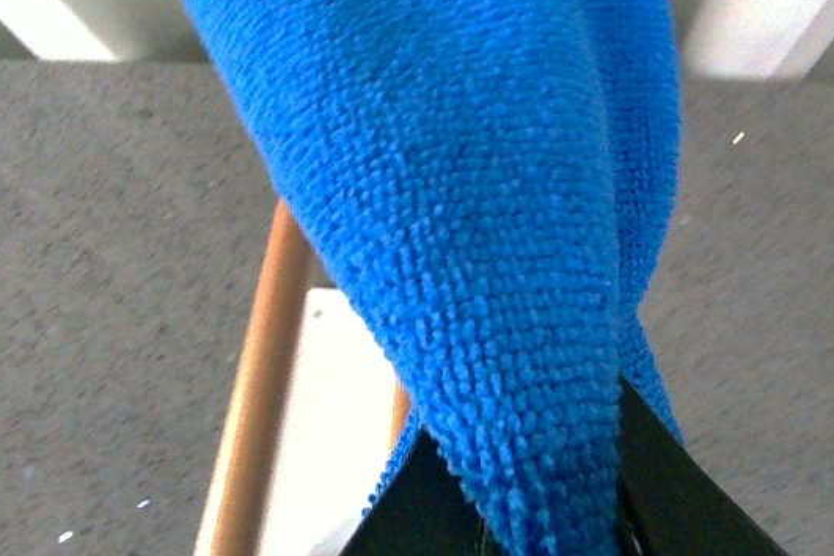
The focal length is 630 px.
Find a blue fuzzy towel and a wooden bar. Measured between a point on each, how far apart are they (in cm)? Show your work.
Blue fuzzy towel: at (446, 129), depth ≈ 7.5 cm
Wooden bar: at (258, 395), depth ≈ 15.6 cm
Offset in the image plane ≈ 7.5 cm
Depth offset = 15.6 - 7.5 = 8.1 cm
Straight-line distance = √(offset in the image plane² + depth offset²) = √(7.5² + 8.1²) = 11.0 cm
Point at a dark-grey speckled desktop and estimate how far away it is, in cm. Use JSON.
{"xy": [809, 286], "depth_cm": 32.6}
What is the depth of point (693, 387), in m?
0.301
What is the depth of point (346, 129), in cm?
7.5
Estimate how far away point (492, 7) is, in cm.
8.7
